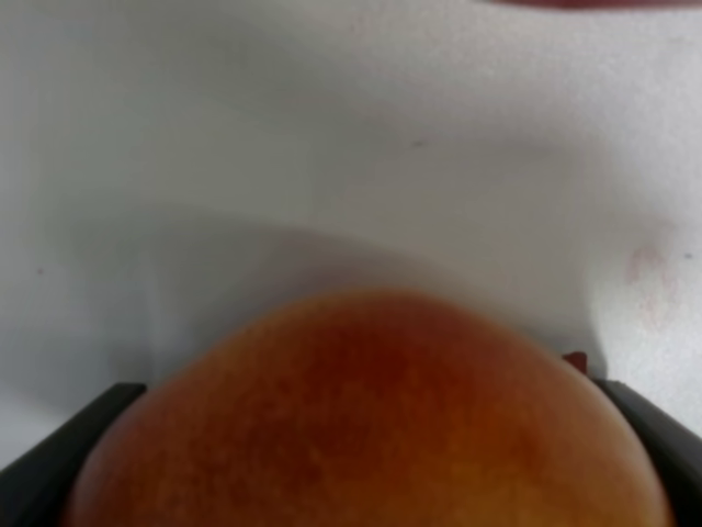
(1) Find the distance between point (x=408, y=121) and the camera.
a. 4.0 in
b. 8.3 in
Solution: a. 4.0 in
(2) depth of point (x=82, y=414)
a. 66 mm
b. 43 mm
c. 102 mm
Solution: c. 102 mm
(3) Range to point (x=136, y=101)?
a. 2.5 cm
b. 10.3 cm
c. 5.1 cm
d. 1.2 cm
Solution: b. 10.3 cm
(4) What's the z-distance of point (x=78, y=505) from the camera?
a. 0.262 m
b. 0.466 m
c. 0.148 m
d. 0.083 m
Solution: d. 0.083 m
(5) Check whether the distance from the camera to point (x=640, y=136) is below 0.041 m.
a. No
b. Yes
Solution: a. No
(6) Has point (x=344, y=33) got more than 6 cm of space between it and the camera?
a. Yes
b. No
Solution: a. Yes
